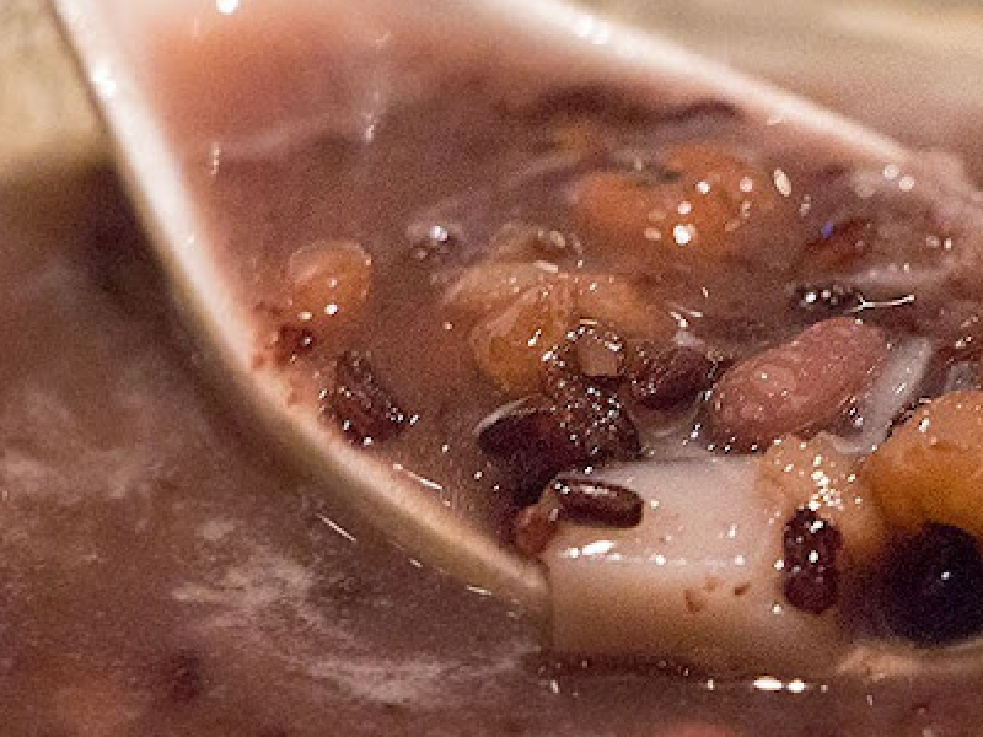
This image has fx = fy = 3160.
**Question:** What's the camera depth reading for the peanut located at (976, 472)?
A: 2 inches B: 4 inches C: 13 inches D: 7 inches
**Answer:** D

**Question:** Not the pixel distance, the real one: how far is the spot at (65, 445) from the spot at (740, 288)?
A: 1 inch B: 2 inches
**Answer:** B

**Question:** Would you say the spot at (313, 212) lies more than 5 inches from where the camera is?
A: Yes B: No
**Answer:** A

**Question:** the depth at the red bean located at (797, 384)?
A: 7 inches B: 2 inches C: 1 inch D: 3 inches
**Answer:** A

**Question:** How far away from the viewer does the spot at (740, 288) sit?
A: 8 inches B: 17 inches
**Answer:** A

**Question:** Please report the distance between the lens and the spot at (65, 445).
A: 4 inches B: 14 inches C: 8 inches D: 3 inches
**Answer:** C

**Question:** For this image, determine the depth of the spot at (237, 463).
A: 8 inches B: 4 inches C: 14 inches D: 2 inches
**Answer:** A

